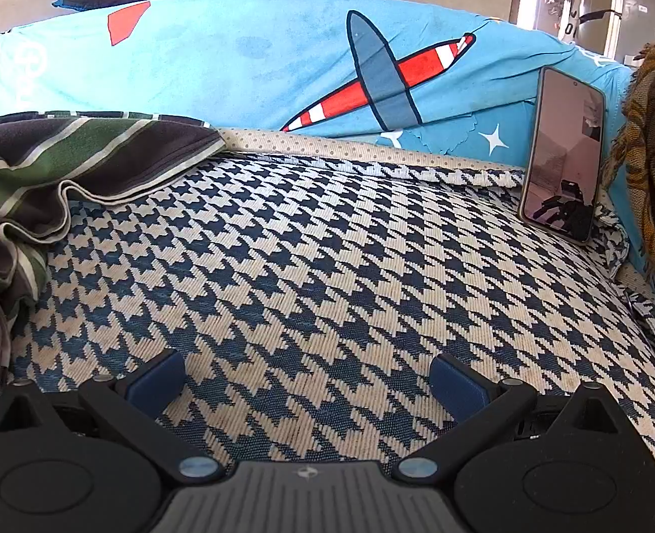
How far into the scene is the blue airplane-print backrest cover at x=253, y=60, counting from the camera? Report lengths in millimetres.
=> 325
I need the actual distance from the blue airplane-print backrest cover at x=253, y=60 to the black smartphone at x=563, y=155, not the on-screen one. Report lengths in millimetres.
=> 307
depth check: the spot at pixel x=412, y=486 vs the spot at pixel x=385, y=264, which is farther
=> spot at pixel x=385, y=264
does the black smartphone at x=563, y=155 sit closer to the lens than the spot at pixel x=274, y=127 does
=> Yes
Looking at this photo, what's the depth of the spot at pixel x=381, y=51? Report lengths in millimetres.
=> 309
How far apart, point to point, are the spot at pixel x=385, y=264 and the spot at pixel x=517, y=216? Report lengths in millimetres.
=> 161
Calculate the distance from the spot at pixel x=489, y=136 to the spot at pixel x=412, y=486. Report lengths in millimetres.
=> 346
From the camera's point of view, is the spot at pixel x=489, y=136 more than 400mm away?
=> No
